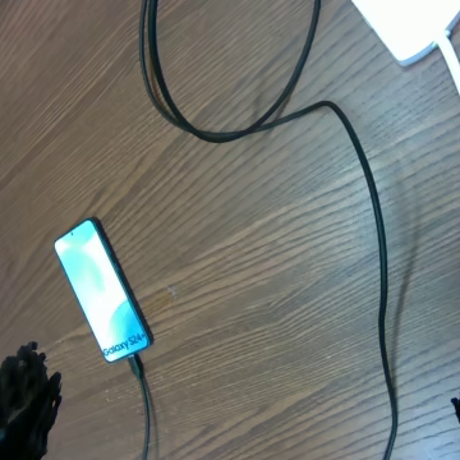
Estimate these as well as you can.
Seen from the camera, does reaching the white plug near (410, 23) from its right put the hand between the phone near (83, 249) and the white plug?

no

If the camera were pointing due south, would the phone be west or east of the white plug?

east

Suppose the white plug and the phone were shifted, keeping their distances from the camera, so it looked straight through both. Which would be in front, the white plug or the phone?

the white plug

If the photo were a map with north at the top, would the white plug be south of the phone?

no

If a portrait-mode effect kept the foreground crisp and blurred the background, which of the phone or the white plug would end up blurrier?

the phone

